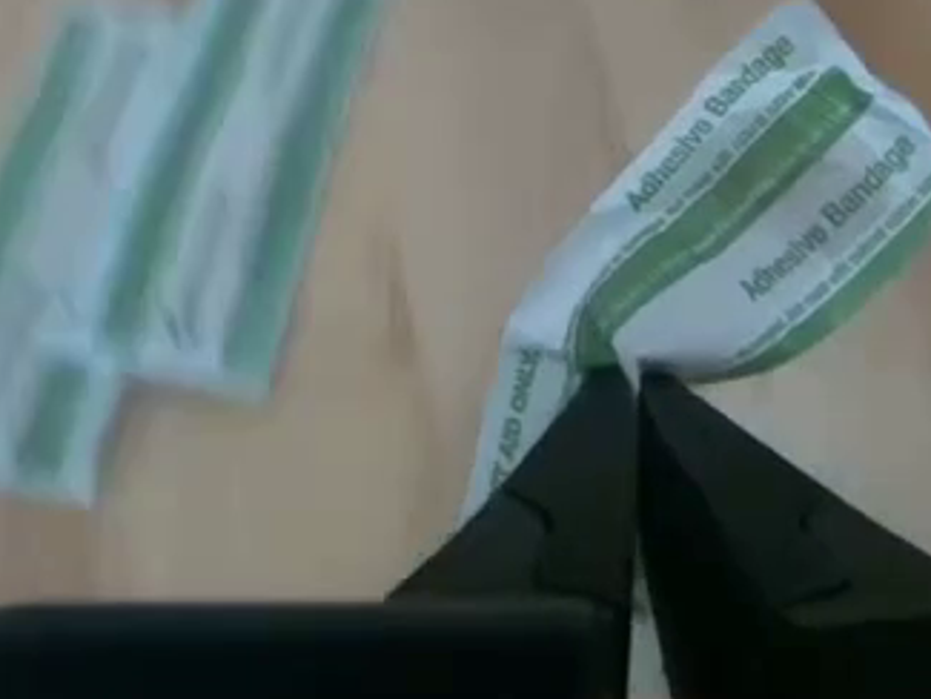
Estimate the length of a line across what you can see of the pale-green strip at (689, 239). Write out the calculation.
Actual size: about 4.8 cm
Opposite edges: (573, 354), (849, 83)
Size in pixels = sqrt((849 - 573)^2 + (354 - 83)^2) = 387 px
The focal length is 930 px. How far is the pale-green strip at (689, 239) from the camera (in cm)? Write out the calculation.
Depth = focal length * actual size / size in pixels = 930 * 4.8 / 387 = 11.5 cm
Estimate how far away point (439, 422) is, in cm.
15.0
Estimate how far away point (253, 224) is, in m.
0.161
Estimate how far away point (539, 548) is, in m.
0.065
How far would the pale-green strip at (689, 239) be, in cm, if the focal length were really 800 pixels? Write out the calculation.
Depth = focal length * actual size / size in pixels = 800 * 4.8 / 387 = 9.9 cm
